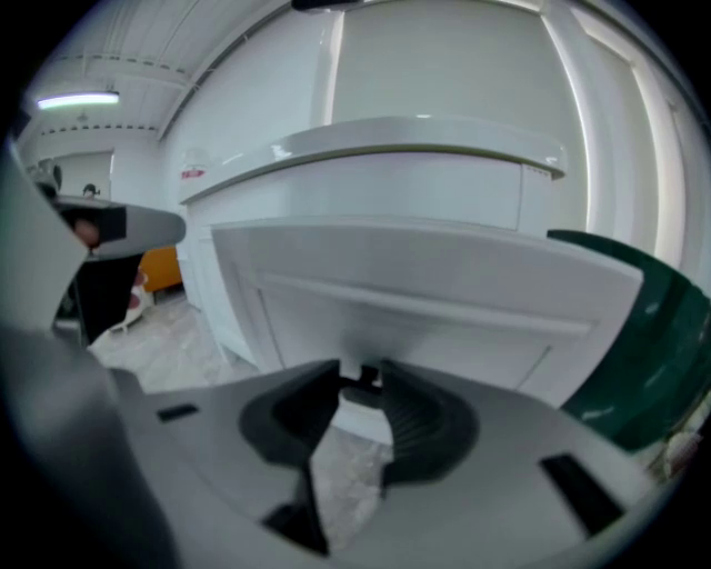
[request] Guess how far pixel (358, 342) is from the lens. Give it in m. Reply in plain English.
[reply] Looking through the camera, pixel (358, 342) is about 0.105m away.
[request] Say how far pixel (301, 152) is from pixel (417, 272). Give it in m. Reply in plain English.
[reply] distance from pixel (301, 152) to pixel (417, 272) is roughly 0.271m
[request] Pixel (220, 321) and pixel (398, 267): distance in m? Reply in plain English.
[reply] The distance of pixel (220, 321) from pixel (398, 267) is about 0.740m.
[request] Depth estimate for pixel (301, 152), please. Give it in m. Reply in plain English.
[reply] The photo places pixel (301, 152) at a depth of 0.222m.
